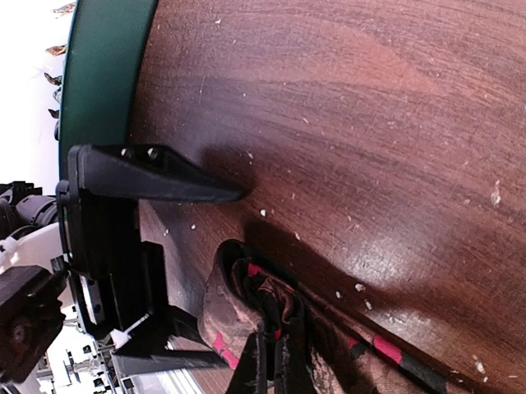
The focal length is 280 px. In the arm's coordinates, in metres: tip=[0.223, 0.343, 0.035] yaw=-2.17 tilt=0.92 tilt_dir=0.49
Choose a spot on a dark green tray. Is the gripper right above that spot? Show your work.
Dark green tray: at (110, 29)
Spot straight below the gripper: (299, 331)
Gap right in the image ≈ -0.192 m
Gap up in the image ≈ 0.216 m
Image right, in the arm's axes = (cos(yaw), sin(yaw)) = (cos(-2.17), sin(-2.17)) = (-0.564, -0.826)
Image up, in the arm's axes = (-sin(yaw), cos(yaw)) = (0.826, -0.564)
Move = gap right × image right + gap up × image up = -0.192 × (-0.564, -0.826) + 0.216 × (0.826, -0.564) = (0.287, 0.037) m
New position = tip + move = (0.223, 0.343) + (0.287, 0.037) = (0.510, 0.380) m
Distance to move = √(0.287² + 0.037²) = 0.289 m
Lined up (within 0.02 m)? 0.289 ≥ 0.02, so no
